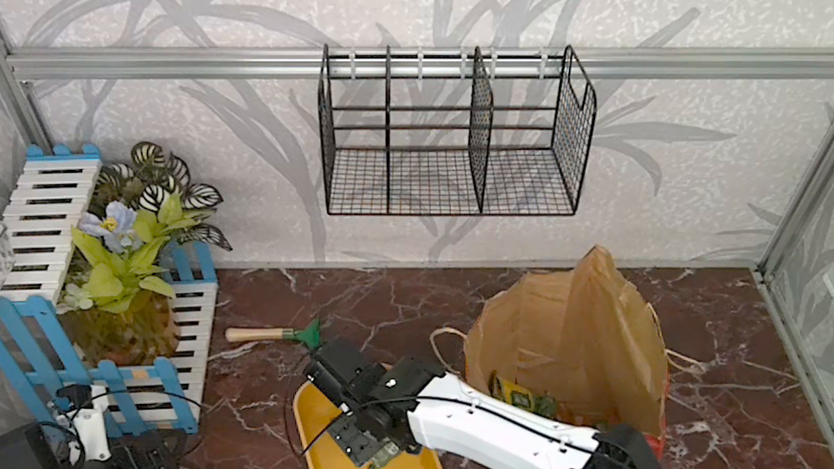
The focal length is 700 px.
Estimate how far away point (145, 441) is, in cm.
81.8
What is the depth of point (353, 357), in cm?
75.9
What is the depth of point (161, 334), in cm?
107.9
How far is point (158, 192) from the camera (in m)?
0.928
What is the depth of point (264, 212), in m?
1.188
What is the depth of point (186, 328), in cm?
113.2
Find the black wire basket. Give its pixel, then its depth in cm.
(399, 132), 107.5 cm
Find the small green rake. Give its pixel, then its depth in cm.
(312, 336), 116.1 cm
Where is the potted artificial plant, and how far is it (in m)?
(124, 306), 0.923 m
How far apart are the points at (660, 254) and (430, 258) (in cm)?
41.7
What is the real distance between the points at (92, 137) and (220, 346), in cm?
37.2
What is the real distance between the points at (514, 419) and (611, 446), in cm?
8.8
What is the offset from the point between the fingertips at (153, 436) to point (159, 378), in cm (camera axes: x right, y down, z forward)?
0.0, -7.2, 2.1
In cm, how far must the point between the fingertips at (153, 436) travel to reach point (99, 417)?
10.1
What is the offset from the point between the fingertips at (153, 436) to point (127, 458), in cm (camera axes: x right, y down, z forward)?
1.0, 0.9, -10.9
